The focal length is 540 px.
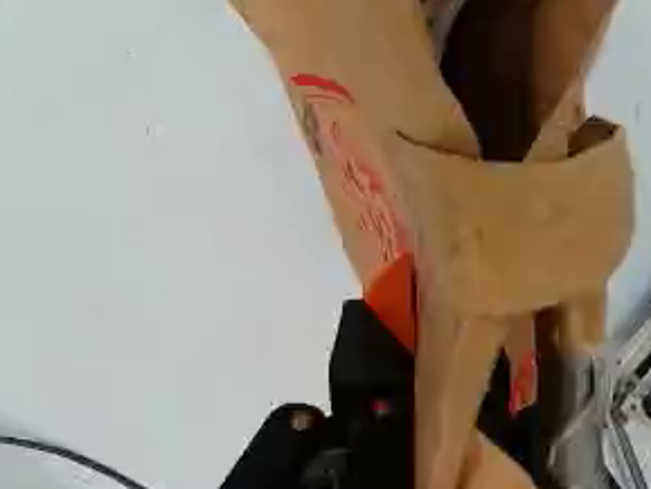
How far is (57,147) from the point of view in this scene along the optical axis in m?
0.728

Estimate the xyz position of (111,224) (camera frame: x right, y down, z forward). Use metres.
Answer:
(-0.273, -0.030, 0.760)

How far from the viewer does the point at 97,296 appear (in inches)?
32.16

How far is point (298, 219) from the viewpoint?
27.45 inches

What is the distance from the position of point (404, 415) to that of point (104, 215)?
69.8cm

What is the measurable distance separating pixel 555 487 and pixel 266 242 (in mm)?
628

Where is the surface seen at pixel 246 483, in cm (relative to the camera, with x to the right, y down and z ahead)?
(-1.5, 4.8, 12.0)

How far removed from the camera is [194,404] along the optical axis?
2.847ft

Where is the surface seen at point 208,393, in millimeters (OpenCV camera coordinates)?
(-165, 214, 853)

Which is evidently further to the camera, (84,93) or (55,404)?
(55,404)

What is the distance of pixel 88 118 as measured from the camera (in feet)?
2.296

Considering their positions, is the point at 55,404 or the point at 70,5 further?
the point at 55,404

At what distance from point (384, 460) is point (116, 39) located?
25.58 inches

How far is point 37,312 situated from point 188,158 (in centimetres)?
34.6

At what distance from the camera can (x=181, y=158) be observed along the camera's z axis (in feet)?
2.286

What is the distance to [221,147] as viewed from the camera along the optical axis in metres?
0.678

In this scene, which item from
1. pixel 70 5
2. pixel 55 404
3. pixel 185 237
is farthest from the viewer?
pixel 55 404

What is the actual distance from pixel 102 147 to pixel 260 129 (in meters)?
0.204

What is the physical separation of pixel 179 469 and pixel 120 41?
2.145ft

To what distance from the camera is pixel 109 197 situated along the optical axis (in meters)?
0.742

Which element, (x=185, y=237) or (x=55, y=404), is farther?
(x=55, y=404)

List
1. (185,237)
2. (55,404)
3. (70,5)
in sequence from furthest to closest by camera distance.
1. (55,404)
2. (185,237)
3. (70,5)

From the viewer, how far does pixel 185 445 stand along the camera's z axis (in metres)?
0.908
